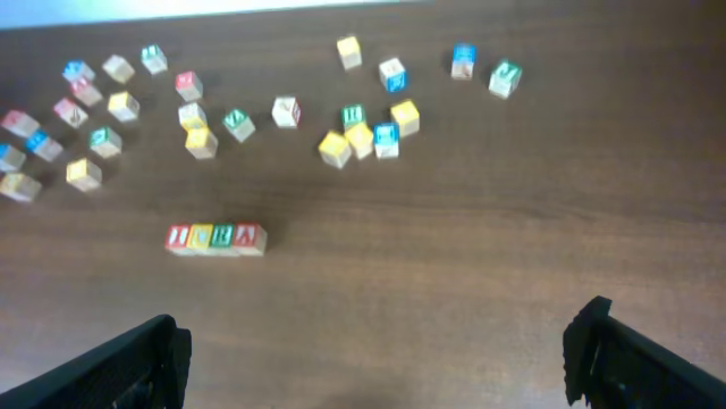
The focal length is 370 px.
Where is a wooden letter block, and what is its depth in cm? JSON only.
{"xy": [84, 177], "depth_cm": 53.9}
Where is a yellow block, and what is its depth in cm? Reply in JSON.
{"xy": [404, 113], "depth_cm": 49.6}
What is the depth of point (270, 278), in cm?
45.2
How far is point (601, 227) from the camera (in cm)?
42.1
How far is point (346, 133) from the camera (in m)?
0.496
